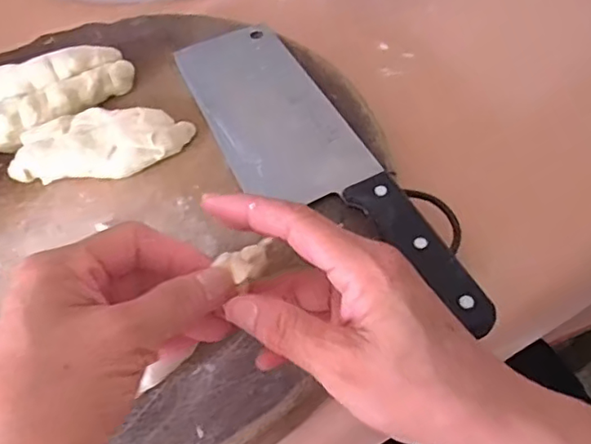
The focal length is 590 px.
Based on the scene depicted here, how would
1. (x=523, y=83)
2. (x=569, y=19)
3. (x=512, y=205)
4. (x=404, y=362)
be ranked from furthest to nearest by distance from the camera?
(x=512, y=205) → (x=523, y=83) → (x=569, y=19) → (x=404, y=362)

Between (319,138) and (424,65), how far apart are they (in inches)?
12.43

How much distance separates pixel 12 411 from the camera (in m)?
0.177

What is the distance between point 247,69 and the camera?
1.398ft

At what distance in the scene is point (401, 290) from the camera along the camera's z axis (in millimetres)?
223

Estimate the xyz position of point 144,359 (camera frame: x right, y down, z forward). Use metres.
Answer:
(-0.053, 0.048, 0.205)

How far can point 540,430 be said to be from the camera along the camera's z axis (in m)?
0.216

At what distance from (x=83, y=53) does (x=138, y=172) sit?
103mm

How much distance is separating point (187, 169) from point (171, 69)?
0.097 metres

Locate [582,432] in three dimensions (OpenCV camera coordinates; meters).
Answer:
(0.107, 0.078, 0.218)

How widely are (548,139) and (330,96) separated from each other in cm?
30.6

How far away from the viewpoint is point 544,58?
0.555m

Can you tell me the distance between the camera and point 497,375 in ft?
0.755

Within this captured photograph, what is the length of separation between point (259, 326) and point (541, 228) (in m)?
0.502

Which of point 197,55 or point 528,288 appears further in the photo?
point 528,288

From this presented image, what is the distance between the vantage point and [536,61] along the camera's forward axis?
0.563 meters

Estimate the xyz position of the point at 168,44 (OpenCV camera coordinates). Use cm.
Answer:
(-9.6, -13.5, 44.6)

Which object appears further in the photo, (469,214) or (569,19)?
(469,214)

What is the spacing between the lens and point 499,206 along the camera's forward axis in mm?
669

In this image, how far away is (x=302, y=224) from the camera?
23.5 centimetres

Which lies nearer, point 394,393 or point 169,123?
point 394,393

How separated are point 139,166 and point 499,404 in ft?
0.847

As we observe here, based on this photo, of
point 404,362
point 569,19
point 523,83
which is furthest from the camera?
point 523,83
